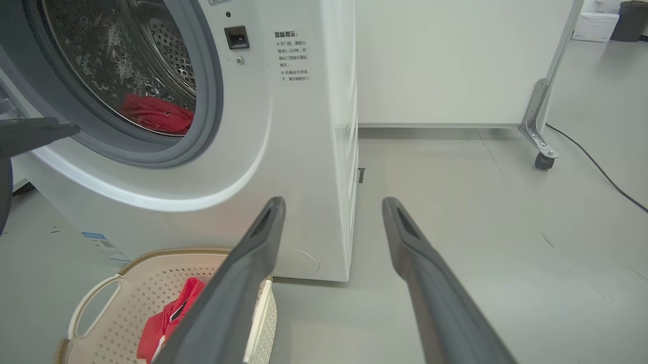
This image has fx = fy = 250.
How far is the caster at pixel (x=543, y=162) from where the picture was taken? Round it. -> ~67 cm.
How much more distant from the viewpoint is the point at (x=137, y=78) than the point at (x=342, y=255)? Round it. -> ~10 cm.
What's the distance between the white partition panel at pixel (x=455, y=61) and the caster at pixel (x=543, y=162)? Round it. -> ~37 cm.
